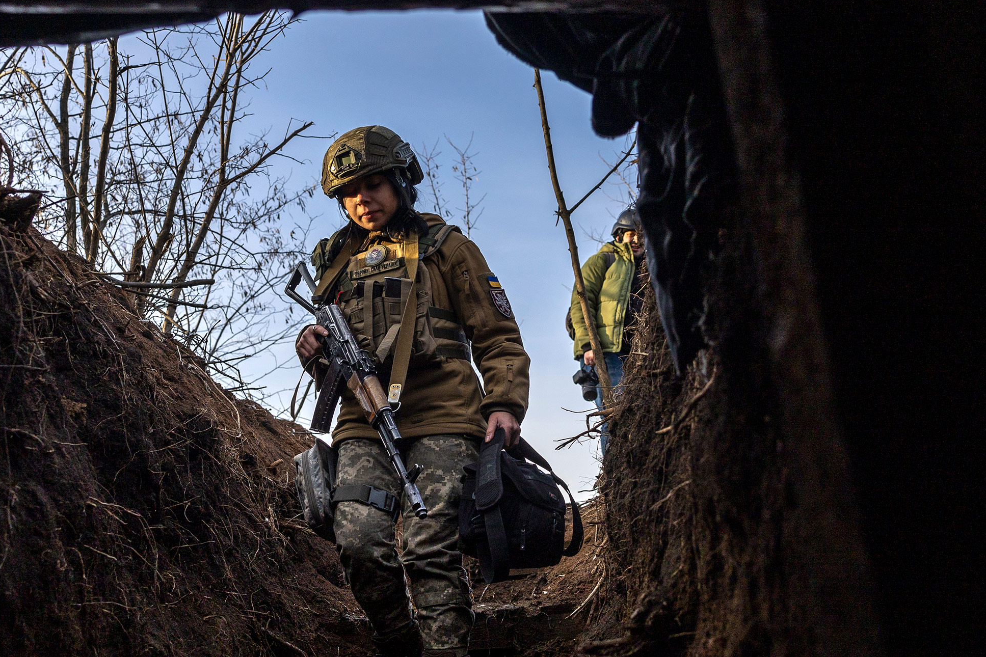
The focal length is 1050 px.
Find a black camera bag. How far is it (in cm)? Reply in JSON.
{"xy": [514, 510], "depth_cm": 267.4}
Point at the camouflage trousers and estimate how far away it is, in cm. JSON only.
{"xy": [408, 542], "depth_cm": 278.1}
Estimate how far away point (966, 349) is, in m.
1.24
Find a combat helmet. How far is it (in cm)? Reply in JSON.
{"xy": [370, 159], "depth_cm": 302.0}
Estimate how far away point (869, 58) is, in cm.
125.2
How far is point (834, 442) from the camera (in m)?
1.18
